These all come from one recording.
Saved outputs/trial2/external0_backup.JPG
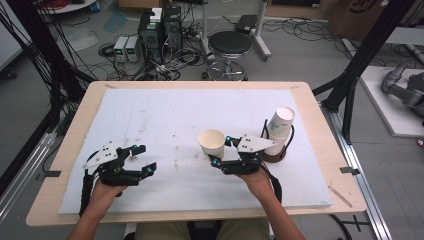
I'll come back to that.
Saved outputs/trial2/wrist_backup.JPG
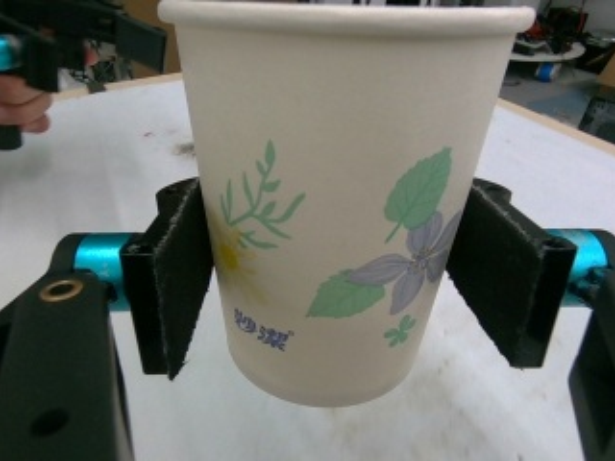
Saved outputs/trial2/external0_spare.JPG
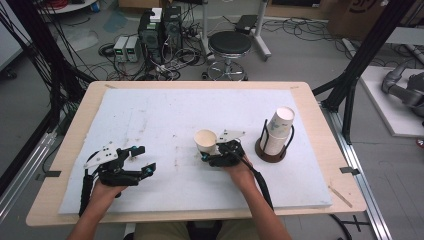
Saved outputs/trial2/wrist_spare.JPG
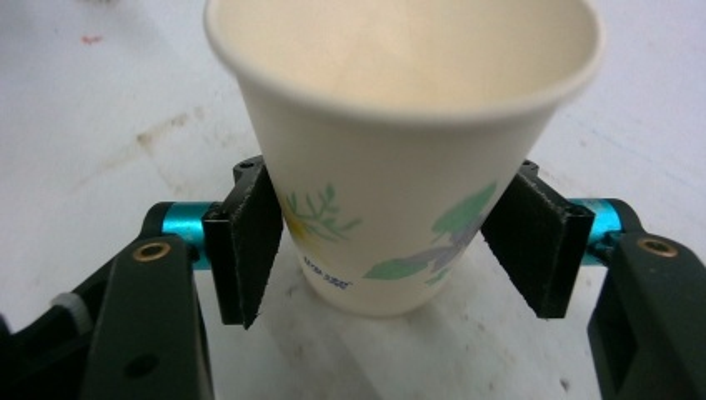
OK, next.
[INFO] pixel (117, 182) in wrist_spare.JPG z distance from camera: 14.4 centimetres
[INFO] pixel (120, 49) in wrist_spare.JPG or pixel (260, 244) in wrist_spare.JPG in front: Pixel (260, 244) in wrist_spare.JPG
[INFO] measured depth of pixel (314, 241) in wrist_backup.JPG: 7.5 centimetres
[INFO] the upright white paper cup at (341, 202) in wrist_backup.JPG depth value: 7.0 centimetres
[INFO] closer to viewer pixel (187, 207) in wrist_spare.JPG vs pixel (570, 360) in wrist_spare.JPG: Pixel (187, 207) in wrist_spare.JPG
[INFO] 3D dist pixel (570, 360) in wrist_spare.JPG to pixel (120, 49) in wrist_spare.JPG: 24.8 centimetres
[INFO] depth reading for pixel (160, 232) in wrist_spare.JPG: 7.0 centimetres
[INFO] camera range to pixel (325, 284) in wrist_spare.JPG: 9.5 centimetres
